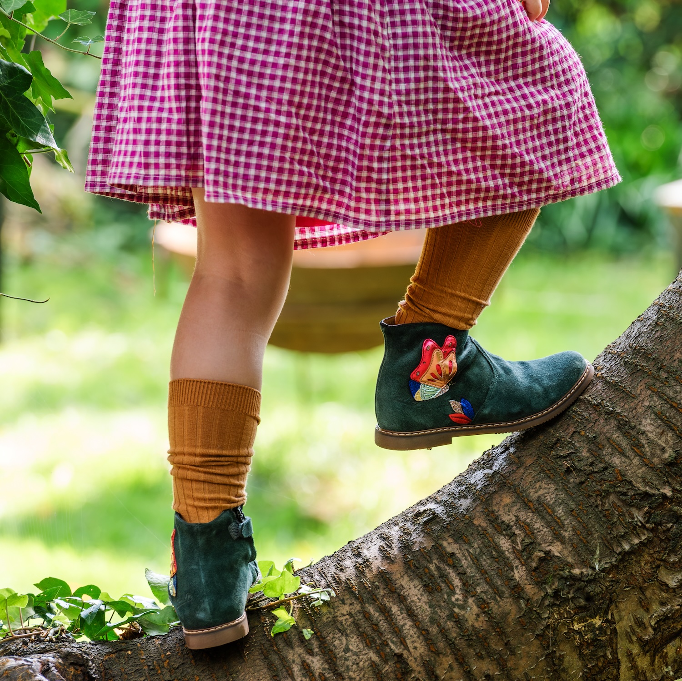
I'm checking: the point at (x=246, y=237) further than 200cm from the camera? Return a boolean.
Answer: False
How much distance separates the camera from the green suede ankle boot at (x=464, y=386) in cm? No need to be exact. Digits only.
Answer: 109
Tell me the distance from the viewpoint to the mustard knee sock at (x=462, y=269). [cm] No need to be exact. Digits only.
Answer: 106
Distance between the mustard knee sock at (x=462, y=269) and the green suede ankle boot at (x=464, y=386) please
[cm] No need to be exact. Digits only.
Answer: 11
